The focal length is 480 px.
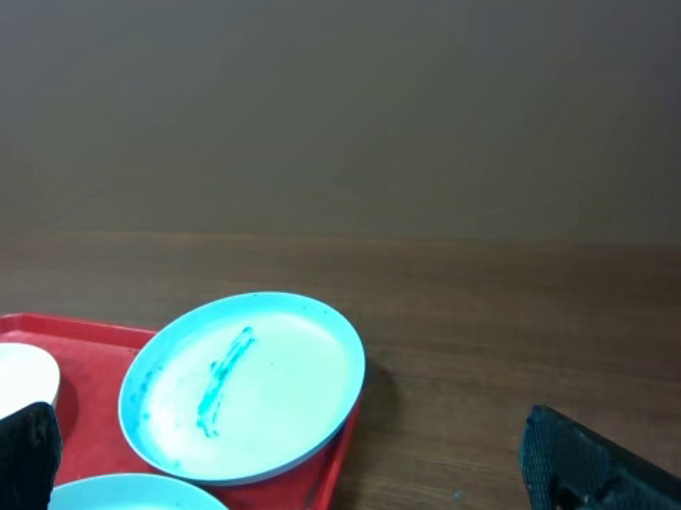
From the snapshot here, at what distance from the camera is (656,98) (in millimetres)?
518

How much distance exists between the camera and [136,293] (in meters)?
0.537

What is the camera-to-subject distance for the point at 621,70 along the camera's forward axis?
512 mm

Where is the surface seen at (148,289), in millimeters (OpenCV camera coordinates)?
(-225, 40, 543)

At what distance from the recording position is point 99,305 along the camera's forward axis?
0.515 meters

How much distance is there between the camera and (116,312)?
1.642 feet

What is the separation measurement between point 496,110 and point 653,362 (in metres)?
0.296

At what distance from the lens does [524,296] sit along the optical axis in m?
0.494

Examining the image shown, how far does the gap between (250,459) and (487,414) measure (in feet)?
0.554

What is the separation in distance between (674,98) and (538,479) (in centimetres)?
55.4

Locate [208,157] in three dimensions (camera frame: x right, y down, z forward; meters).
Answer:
(-0.181, -0.134, 0.640)

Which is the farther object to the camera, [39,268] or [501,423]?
[39,268]

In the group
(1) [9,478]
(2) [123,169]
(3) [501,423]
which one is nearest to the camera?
(1) [9,478]

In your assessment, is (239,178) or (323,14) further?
(239,178)

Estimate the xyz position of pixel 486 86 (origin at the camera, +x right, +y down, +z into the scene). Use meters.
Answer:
(0.158, -0.185, 0.541)

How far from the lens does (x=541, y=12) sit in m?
0.502

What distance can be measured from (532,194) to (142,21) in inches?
20.49

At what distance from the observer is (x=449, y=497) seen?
0.958 ft

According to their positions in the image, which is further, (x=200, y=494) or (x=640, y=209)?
(x=640, y=209)

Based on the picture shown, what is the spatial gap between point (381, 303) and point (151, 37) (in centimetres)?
43.9

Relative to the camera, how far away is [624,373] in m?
0.389

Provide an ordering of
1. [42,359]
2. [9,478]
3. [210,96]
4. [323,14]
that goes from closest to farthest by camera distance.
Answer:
[9,478], [42,359], [323,14], [210,96]

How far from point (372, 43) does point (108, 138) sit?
1.284ft
